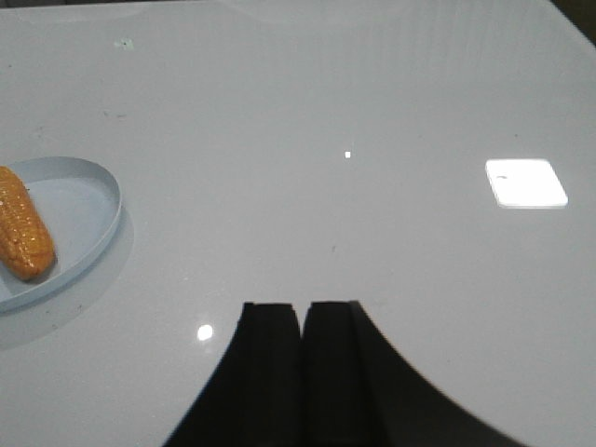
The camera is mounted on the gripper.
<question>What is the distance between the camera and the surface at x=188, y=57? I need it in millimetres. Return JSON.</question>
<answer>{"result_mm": 672}</answer>
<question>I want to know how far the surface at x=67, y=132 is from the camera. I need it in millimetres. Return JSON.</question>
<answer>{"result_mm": 535}</answer>
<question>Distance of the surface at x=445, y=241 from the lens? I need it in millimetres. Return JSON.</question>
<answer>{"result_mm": 379}</answer>
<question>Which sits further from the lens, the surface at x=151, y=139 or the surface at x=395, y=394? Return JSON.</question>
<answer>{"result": "surface at x=151, y=139"}</answer>
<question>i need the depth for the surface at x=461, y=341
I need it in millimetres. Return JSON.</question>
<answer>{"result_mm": 311}</answer>
